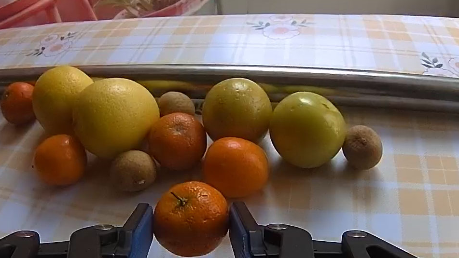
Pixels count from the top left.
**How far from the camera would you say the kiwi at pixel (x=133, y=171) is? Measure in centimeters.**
It's roughly 22.0 cm from the lens.

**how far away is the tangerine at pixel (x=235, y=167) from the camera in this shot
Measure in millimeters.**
It's roughly 198 mm from the lens.

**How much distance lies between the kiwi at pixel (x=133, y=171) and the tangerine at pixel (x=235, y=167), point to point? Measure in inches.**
Close to 2.5 in.

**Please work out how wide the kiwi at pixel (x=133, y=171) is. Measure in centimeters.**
I'd estimate 3.0 cm.

